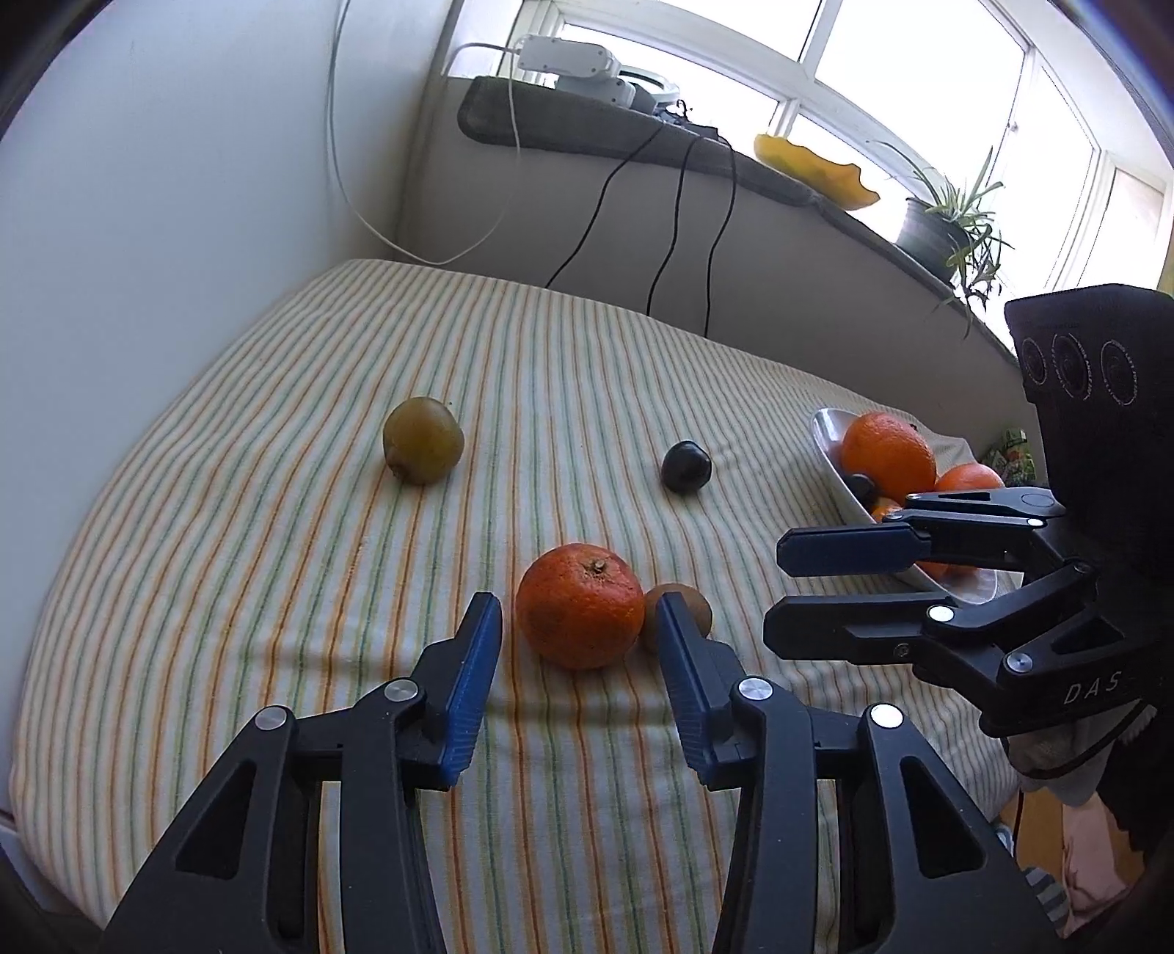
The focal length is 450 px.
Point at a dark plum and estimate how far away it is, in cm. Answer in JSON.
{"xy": [687, 467], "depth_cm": 21.2}
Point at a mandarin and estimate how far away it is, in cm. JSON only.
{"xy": [580, 615], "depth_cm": 12.0}
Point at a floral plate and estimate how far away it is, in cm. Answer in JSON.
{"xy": [833, 434], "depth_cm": 27.7}
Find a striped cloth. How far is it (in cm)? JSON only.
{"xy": [294, 514], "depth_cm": 14.2}
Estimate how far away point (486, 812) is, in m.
0.095
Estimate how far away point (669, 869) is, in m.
0.092
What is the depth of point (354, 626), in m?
0.120
